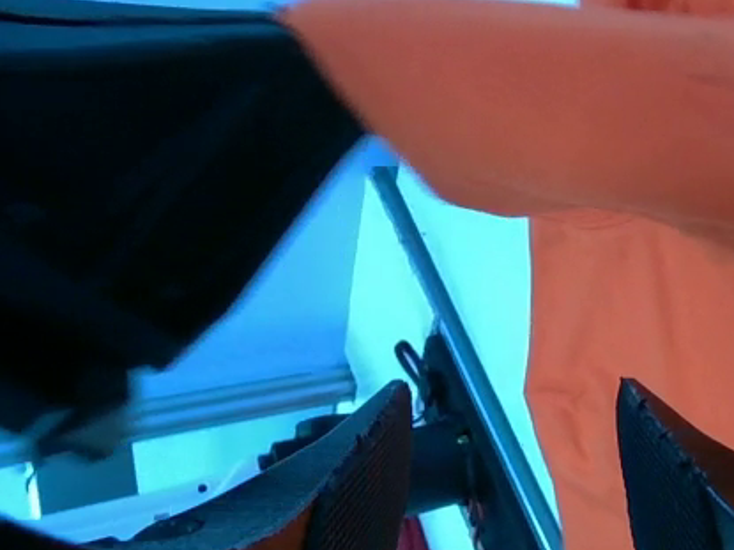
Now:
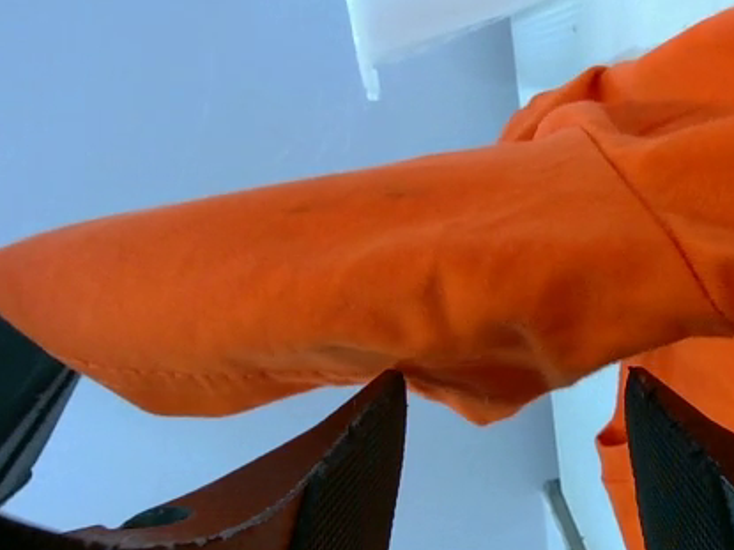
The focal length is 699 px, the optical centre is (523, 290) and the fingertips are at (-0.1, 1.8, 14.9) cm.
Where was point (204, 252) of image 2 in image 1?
[609, 100]
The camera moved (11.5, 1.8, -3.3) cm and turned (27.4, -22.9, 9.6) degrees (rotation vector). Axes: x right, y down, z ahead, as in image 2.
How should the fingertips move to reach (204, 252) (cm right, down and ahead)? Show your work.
Match in image 1: (609, 100)
Lens distortion: small
Without the rotation = (609, 100) rotated by (-27.4, 22.9, -9.6) degrees = (915, 402)
Parallax in x = 915 - 204 = 711 px
Pixels from centre = 915 - 523 = 392 px
Depth = (focal length * move right - pixels from centre * move ahead) / parallax = (699 * 11.5 - 392 * (-3.3)) / 711 = (8038.5 - (-1293.6)) / 711 = 9332.1 / 711 = 13.1 cm
Right of the camera = (x - centre x) * depth / focal length = (204 - 523) * 13.1 / 699 = -6.0 cm
Down from the camera = (y - centre y) * depth / focal length = (252 - 290) * 13.1 / 699 = -0.7 cm
Offset = (right, down, depth) - fingertips = (-6.0, -0.7, 13.1) - (-0.1, 1.8, 14.9) = (-5.9, -2.5, -1.8) cm
Between the fingers? no
